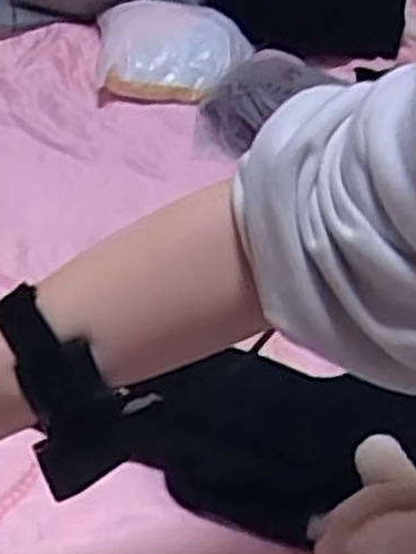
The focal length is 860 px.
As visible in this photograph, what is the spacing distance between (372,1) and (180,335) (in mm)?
1088

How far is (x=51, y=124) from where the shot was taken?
41.31 inches

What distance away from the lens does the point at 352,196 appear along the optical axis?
0.34 meters

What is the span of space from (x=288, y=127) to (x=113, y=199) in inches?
22.83

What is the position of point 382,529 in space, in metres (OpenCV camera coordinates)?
(0.105, 0.153, 0.521)

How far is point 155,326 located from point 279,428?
10.33 inches

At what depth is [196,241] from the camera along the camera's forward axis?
391 mm

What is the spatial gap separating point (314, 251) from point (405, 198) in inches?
1.61

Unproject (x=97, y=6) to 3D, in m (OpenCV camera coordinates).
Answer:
(-0.162, -0.398, 1.265)

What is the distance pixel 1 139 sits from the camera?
1.02 m

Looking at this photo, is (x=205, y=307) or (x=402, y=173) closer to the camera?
(x=402, y=173)

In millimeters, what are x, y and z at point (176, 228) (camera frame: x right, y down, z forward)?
(-15, -22, 394)

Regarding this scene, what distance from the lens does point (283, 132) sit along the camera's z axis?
359mm

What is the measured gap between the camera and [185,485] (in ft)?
1.98

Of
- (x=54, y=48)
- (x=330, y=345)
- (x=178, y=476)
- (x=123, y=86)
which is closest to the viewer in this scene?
(x=330, y=345)

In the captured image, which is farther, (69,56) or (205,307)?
(69,56)

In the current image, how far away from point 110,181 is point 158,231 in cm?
56.4

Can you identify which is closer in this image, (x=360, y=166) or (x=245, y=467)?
(x=360, y=166)

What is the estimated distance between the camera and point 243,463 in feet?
2.02

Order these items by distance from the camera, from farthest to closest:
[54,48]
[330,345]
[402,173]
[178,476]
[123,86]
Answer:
[54,48]
[123,86]
[178,476]
[330,345]
[402,173]

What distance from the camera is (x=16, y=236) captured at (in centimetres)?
85.7

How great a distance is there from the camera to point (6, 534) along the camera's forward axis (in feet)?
1.93

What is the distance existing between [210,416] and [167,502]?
0.225 ft
